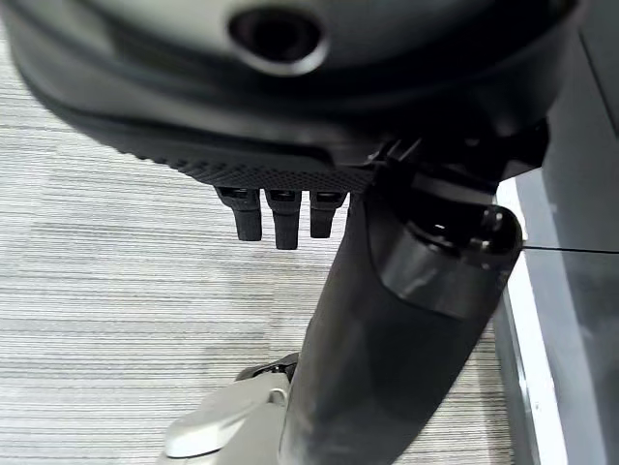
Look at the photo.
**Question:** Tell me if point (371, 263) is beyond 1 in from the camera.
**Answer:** yes

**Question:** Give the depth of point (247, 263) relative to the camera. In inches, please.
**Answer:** 24 in

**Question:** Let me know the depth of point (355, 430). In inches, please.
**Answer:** 3 in

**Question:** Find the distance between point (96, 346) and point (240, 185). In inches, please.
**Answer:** 24 in

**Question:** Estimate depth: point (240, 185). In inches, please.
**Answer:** 4 in

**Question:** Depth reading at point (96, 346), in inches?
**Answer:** 21 in

